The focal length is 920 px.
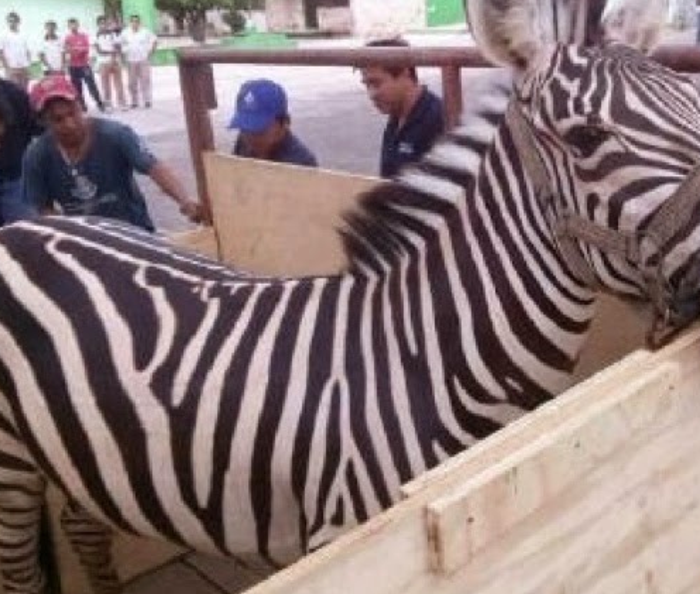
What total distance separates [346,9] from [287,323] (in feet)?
132

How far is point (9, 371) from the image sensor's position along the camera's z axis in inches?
93.7

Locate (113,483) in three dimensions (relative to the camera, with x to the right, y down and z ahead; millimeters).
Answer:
(-588, 464, 2304)

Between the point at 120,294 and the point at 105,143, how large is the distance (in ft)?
5.86

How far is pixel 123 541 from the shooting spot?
3274 mm

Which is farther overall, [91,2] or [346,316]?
[91,2]

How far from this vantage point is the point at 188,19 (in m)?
36.0

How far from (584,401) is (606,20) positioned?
104cm

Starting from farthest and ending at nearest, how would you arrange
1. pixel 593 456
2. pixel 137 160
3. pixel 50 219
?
pixel 137 160
pixel 50 219
pixel 593 456

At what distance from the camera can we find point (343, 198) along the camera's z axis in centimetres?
316

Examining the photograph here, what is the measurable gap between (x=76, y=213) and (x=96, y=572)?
1621 millimetres

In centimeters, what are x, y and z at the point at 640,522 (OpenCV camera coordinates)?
(43, 33, 133)

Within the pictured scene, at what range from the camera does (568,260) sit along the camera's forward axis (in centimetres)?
190

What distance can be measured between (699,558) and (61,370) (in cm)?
154

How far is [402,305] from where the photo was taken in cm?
208

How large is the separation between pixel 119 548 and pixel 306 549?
1379 millimetres

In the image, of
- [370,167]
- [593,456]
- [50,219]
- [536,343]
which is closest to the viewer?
[593,456]

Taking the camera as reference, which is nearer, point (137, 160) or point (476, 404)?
point (476, 404)

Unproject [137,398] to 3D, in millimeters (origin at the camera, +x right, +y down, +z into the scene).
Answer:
(-507, 243, 2211)

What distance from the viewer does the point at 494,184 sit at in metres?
2.02

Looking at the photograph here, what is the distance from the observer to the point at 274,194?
3.46 metres

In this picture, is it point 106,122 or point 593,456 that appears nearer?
point 593,456

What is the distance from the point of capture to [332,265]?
334 centimetres
